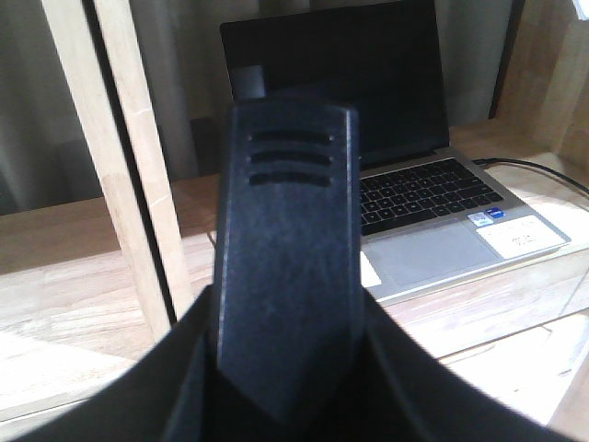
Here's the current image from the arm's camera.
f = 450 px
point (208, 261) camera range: 520 mm
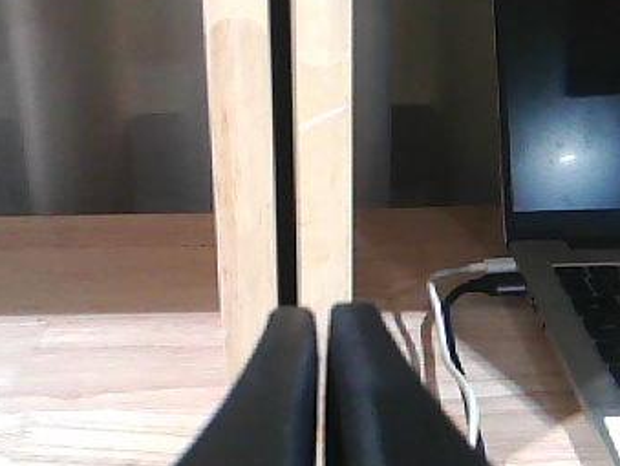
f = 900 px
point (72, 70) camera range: 638 mm
